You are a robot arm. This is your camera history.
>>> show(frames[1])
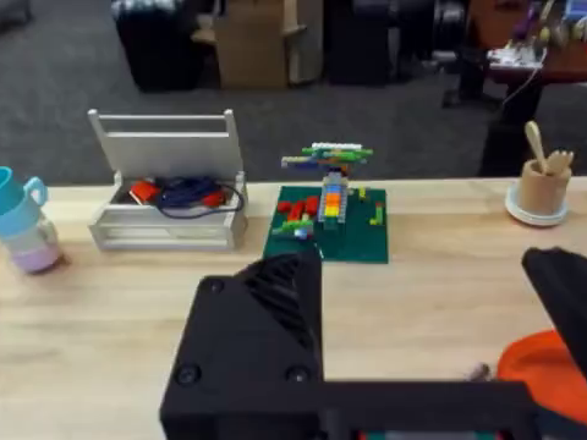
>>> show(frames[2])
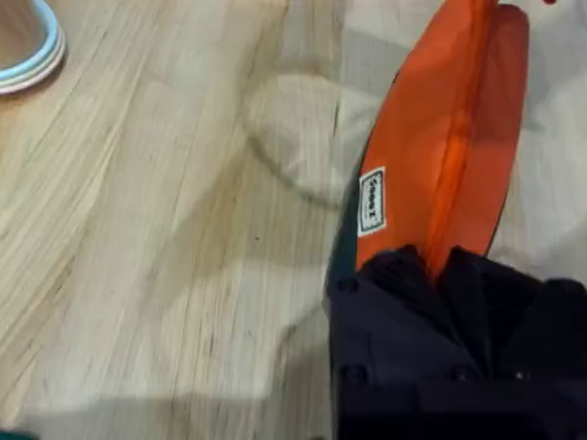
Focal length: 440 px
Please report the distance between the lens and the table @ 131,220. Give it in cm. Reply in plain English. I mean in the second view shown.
It's roughly 26.7cm from the lens.
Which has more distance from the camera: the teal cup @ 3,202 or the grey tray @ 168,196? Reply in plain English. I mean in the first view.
Farther: the grey tray
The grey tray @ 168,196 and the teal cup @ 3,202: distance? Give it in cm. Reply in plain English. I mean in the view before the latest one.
Estimated: 18.1cm.
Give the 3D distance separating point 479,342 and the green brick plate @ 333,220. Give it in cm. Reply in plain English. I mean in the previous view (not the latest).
~20.9cm
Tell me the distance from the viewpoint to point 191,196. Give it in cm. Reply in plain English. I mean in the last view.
27.8cm or so.
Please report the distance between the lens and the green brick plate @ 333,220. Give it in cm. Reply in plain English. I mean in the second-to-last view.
I'd say 52.7cm.
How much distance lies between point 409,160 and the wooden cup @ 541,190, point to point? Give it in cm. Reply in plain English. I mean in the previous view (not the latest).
184.2cm
